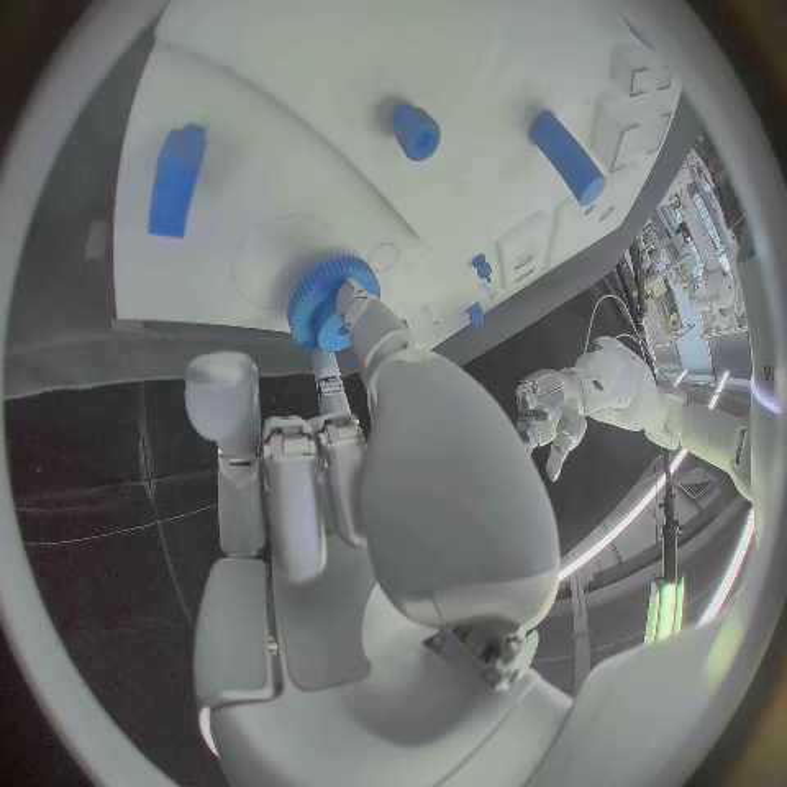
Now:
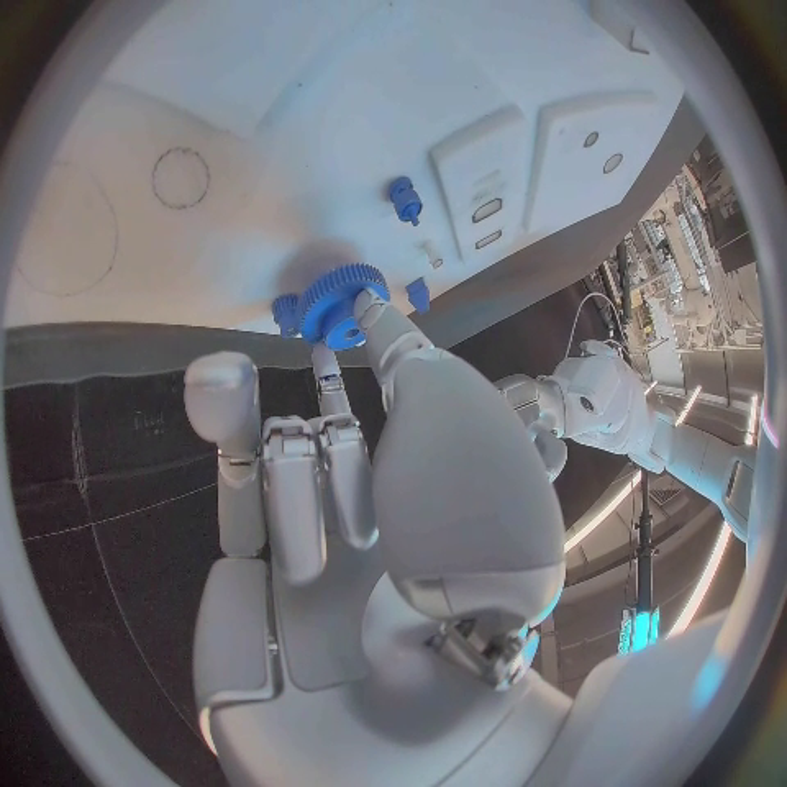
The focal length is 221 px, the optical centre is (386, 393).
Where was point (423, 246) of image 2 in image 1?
[483, 285]
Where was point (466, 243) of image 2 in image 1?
[510, 280]
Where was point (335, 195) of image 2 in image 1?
[447, 267]
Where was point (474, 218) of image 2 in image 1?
[516, 268]
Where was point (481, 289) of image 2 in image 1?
[516, 303]
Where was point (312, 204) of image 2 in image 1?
[435, 271]
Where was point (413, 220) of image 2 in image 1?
[488, 280]
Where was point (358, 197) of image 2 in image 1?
[457, 266]
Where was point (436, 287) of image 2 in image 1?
[487, 307]
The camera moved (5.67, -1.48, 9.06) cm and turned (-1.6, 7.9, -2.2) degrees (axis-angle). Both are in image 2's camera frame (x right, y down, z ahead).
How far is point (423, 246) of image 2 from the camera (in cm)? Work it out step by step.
Match in image 1: (483, 285)
Lens distortion: too large to triangulate
Estimated depth ~ 15.5 cm
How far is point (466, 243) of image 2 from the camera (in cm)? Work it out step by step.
Match in image 1: (510, 280)
Lens distortion: too large to triangulate
Estimated depth ~ 15.5 cm
